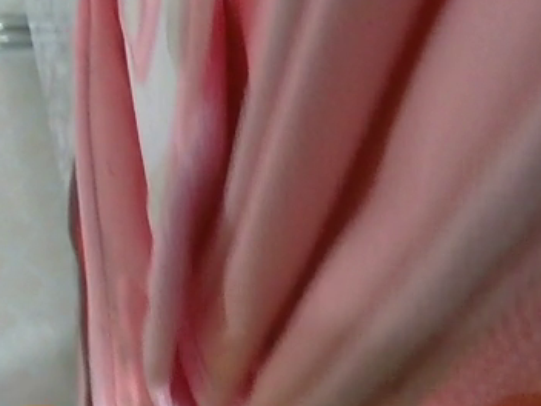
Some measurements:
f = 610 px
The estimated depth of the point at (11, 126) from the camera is 732 mm.
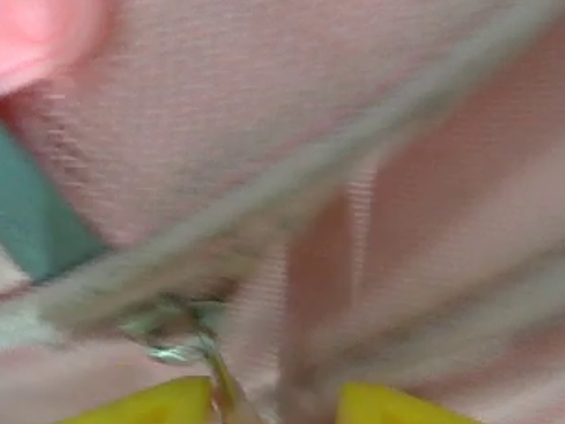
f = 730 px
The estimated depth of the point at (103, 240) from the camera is 84 mm.
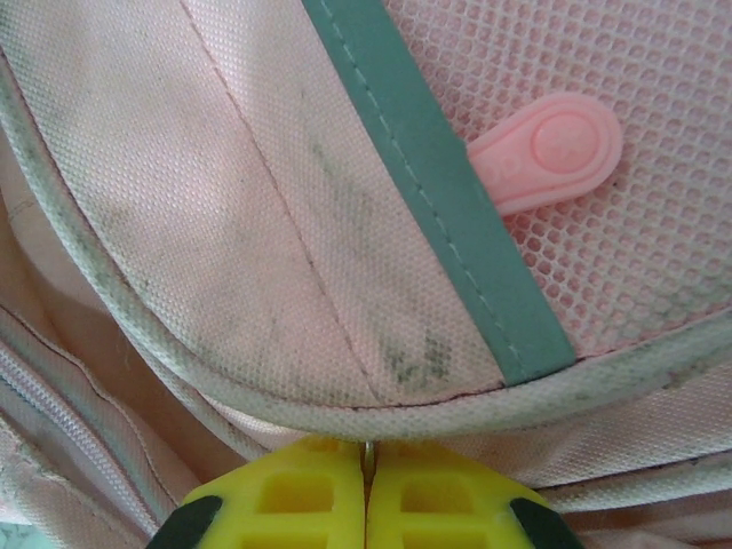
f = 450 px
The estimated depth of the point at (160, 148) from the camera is 70 mm.
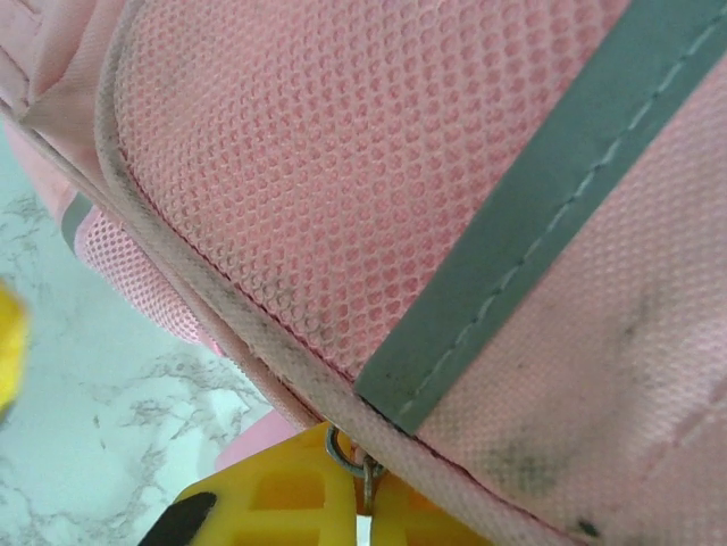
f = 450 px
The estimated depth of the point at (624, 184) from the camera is 55 mm.
